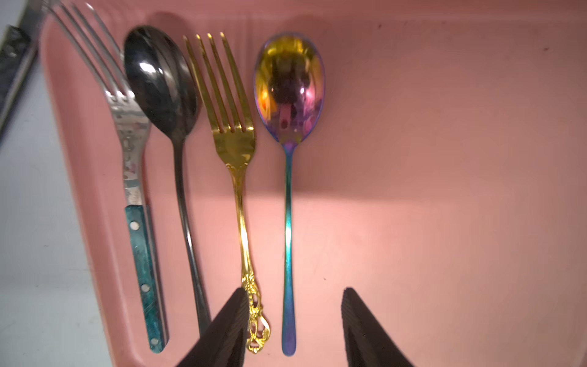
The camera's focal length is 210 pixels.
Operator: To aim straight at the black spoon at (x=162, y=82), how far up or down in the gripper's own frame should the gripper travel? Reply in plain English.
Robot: Should be 0.083 m up.
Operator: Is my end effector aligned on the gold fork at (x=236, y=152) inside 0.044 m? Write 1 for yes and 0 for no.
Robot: 0
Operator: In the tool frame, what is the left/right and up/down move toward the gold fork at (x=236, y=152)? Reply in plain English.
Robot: The alignment correction needed for the gold fork at (x=236, y=152) in gripper coordinates is 0.038 m left and 0.045 m up.
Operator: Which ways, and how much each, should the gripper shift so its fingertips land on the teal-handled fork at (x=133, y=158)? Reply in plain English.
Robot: Go 0.107 m left, 0.040 m up and 0.063 m forward.
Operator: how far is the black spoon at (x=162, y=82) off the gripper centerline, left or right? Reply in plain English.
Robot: Just about 0.073 m left.
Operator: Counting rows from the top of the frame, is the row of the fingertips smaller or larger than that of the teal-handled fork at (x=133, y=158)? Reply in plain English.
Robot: The row number is larger for the fingertips.
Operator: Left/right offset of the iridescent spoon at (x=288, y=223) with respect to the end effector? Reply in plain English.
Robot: Approximately 0.005 m left.
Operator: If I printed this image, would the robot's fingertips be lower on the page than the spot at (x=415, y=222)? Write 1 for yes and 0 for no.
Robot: 1.
